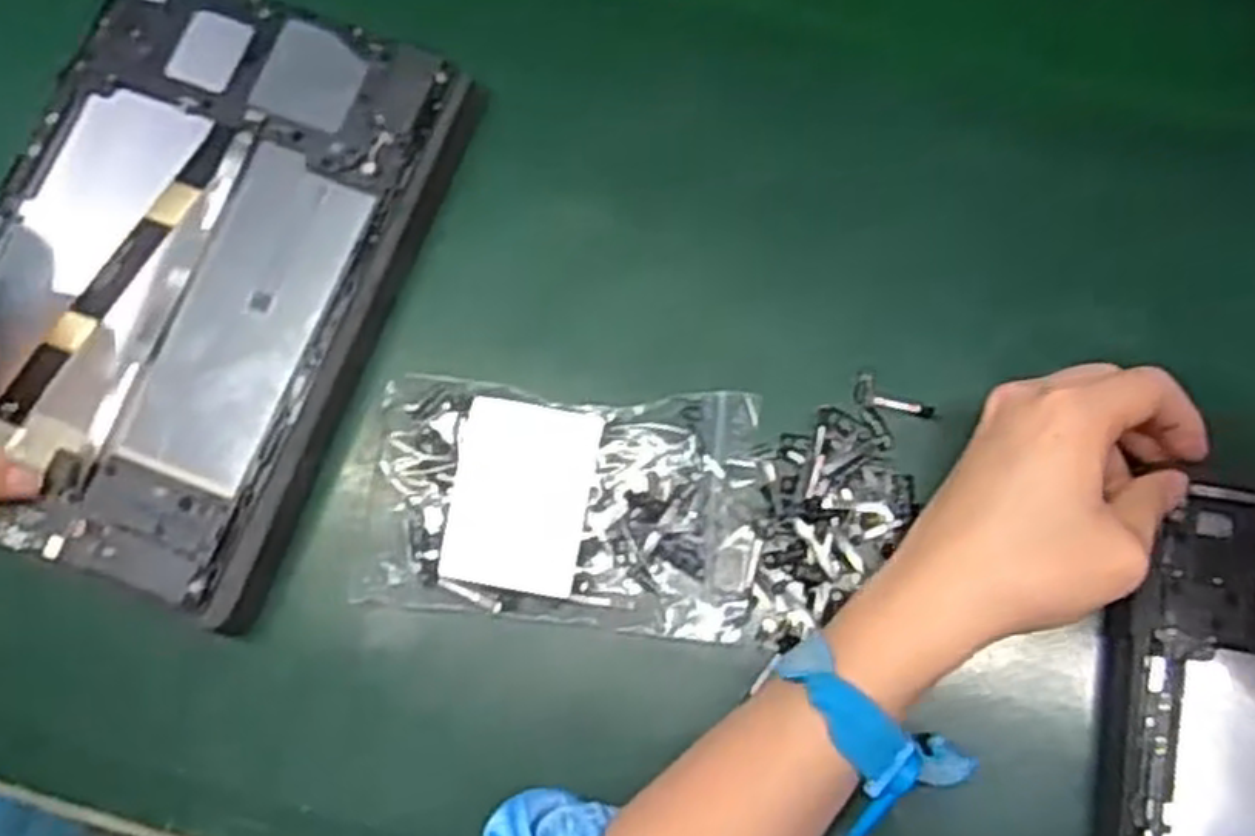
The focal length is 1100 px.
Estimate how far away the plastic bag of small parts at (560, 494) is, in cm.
42.7
